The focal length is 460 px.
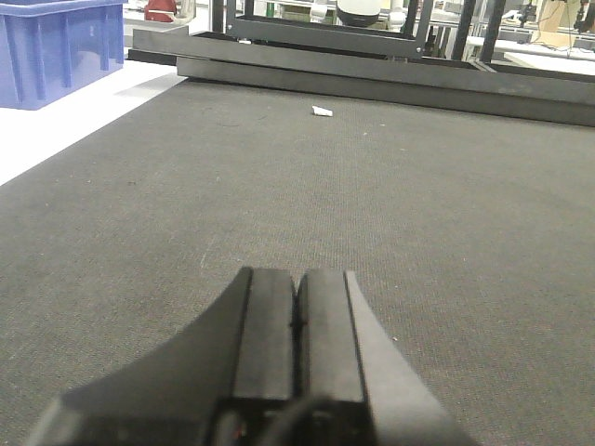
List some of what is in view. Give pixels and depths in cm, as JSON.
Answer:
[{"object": "blue crate", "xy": [56, 47], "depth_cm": 78.5}, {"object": "small white scrap", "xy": [323, 111], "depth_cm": 81.1}]

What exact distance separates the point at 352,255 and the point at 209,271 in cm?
12.7

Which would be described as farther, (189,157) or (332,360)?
(189,157)

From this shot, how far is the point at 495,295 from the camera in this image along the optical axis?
0.364m

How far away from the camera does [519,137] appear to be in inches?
31.50

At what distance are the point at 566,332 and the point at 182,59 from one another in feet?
2.846

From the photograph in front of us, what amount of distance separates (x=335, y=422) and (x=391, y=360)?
0.018 metres

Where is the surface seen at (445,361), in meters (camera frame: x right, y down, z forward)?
(0.100, 0.103, 0.293)

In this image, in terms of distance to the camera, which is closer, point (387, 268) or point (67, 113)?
point (387, 268)

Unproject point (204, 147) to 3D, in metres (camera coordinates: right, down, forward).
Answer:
(-0.114, -0.073, 0.620)

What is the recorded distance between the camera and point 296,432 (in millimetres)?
71

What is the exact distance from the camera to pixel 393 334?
31.1 centimetres

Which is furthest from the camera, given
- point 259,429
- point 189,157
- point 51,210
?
point 189,157

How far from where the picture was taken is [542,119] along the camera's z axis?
91.4cm

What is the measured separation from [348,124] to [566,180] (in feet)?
1.085

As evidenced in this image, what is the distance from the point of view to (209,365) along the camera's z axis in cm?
7.4

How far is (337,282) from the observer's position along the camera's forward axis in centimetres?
10.8

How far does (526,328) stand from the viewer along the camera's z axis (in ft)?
1.087
